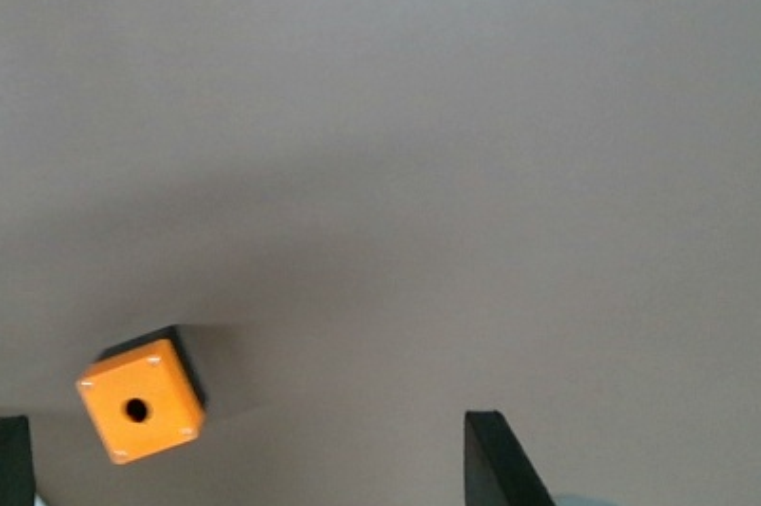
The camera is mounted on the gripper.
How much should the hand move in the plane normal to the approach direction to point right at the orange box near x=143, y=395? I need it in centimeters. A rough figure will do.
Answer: Move the gripper 11 centimeters left and 17 centimeters down.
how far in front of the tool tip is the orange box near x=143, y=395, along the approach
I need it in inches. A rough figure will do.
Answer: Estimated 16 inches.
